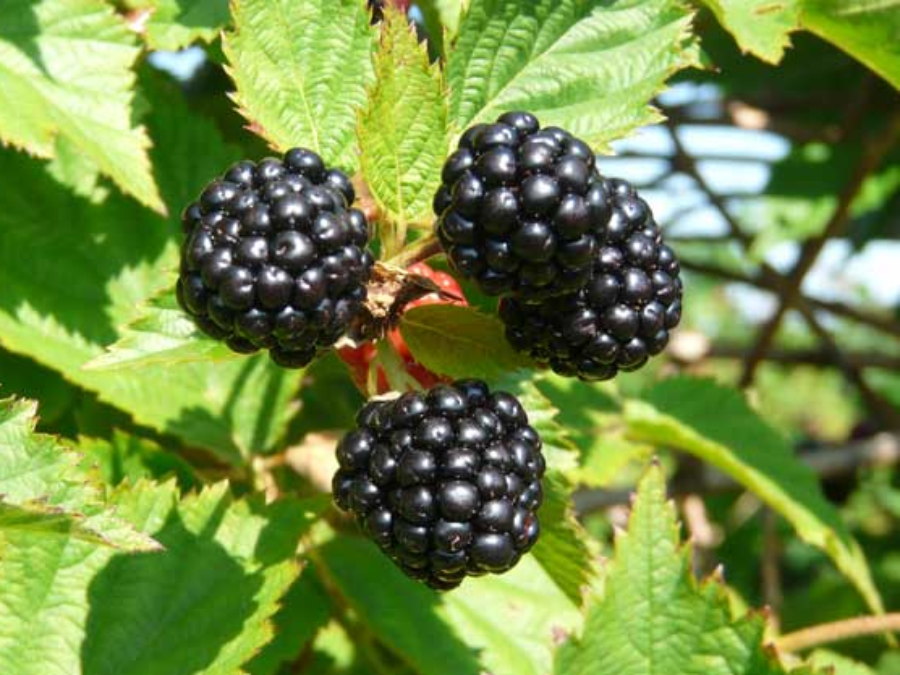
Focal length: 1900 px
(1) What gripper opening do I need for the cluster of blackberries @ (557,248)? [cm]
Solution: 1.9 centimeters
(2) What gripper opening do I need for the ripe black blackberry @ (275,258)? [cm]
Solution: 2.1 centimeters
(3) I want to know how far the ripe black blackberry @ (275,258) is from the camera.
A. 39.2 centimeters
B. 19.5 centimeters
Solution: B.
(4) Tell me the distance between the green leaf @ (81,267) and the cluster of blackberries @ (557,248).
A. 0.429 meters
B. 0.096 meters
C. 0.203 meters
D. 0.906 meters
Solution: B.
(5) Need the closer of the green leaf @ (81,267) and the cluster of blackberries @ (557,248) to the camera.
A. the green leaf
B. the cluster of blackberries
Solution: B.
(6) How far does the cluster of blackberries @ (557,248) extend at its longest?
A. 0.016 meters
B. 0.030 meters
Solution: B.
